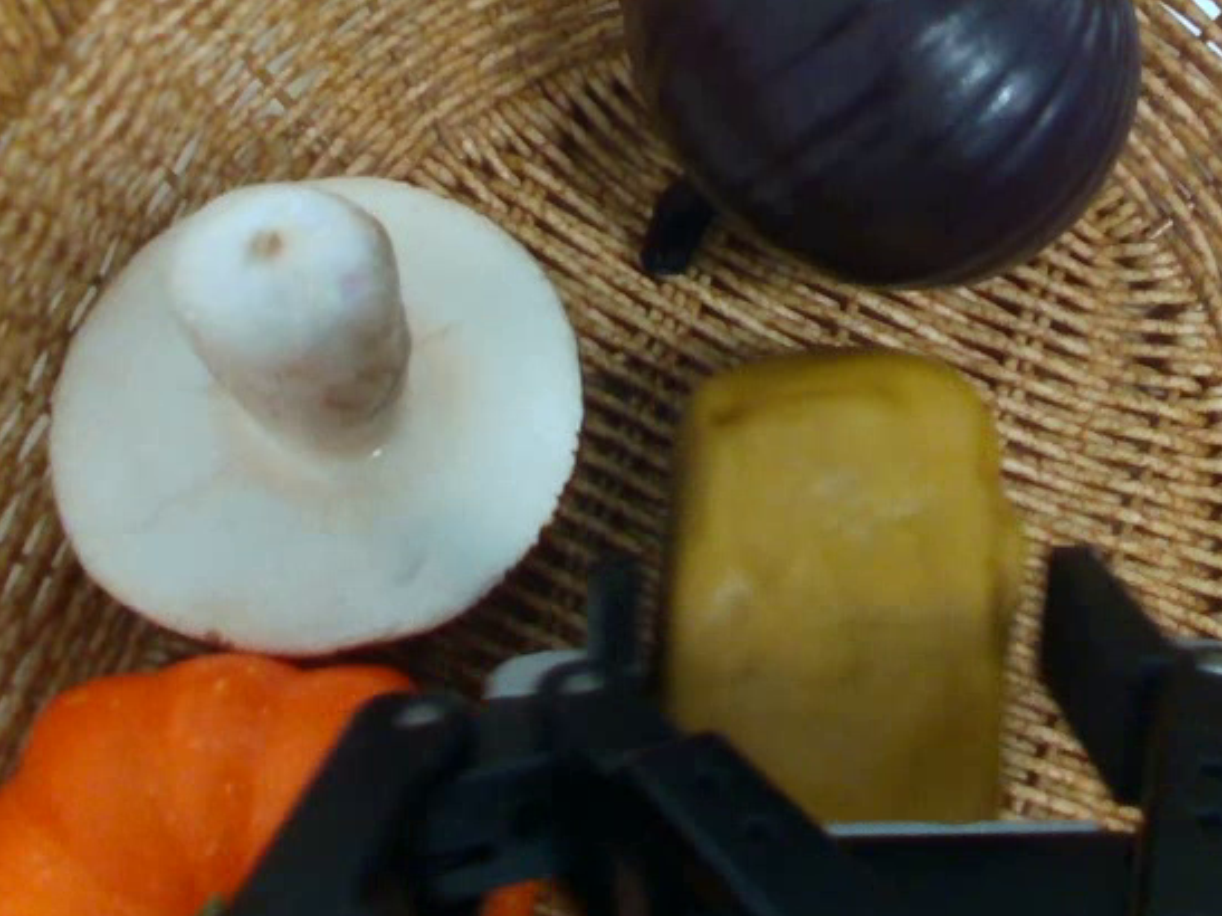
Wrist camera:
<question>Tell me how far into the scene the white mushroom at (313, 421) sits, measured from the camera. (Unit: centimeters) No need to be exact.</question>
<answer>It's 18 centimeters away.</answer>
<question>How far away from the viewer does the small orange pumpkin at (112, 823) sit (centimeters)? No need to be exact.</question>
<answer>Estimated at 18 centimeters.</answer>
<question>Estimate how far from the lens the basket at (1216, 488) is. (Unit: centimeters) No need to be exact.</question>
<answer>Roughly 24 centimeters from the viewpoint.</answer>
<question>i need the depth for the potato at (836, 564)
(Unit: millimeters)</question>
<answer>182 millimeters, roughly.</answer>
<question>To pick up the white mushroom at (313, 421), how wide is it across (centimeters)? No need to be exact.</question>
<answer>8 centimeters</answer>
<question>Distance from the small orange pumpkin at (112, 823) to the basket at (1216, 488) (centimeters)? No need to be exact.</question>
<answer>Close to 19 centimeters.</answer>
